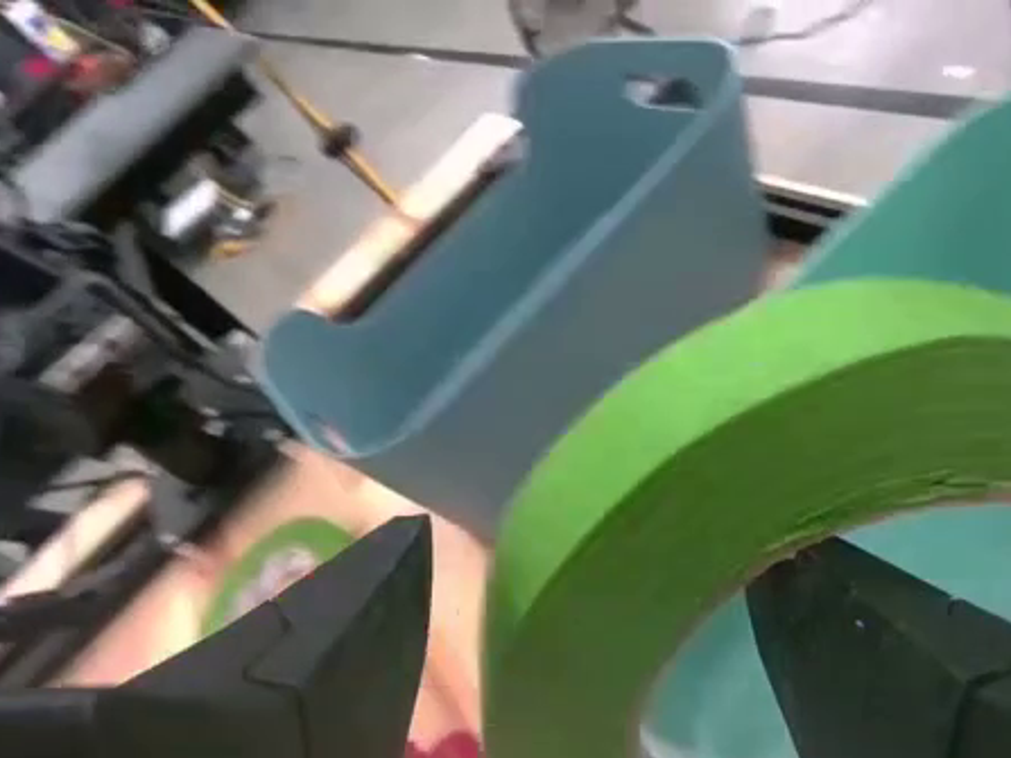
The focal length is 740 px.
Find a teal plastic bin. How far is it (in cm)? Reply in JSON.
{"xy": [605, 250], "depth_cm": 31.4}
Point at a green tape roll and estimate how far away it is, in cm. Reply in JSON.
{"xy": [880, 397], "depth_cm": 8.1}
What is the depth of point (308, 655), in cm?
6.3
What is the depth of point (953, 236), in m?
0.264
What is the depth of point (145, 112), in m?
0.962
